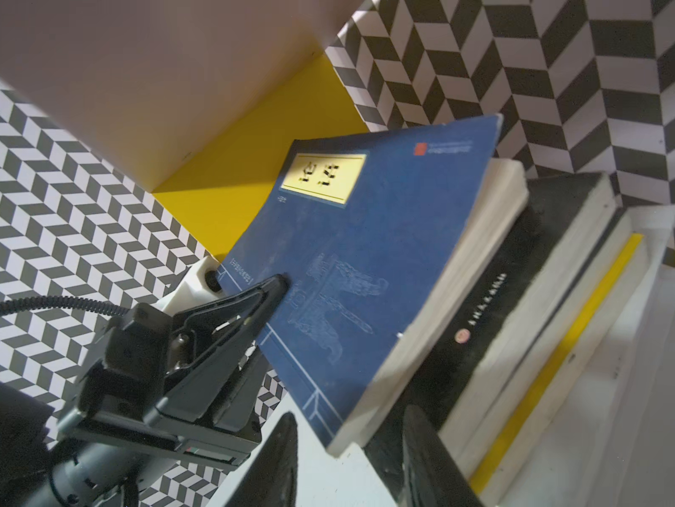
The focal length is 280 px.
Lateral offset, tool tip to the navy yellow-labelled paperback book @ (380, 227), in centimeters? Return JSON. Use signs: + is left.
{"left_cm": -3.2}
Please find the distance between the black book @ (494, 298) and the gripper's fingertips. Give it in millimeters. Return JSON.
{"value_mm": 92}
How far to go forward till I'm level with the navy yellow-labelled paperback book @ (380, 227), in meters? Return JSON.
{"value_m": 0.075}
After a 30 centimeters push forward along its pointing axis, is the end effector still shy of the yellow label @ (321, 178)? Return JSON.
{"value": false}
